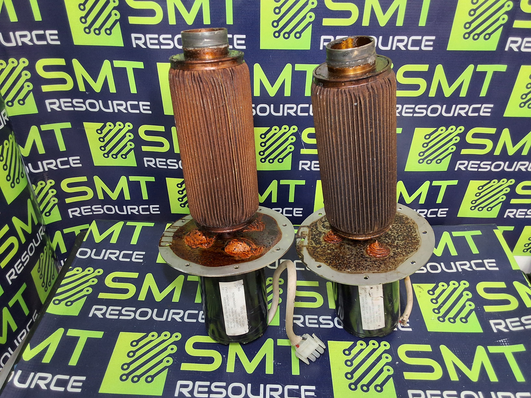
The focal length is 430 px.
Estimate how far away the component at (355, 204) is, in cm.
40.4
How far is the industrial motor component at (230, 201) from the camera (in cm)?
40.9
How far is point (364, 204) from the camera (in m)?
0.338
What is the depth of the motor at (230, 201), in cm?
40.9
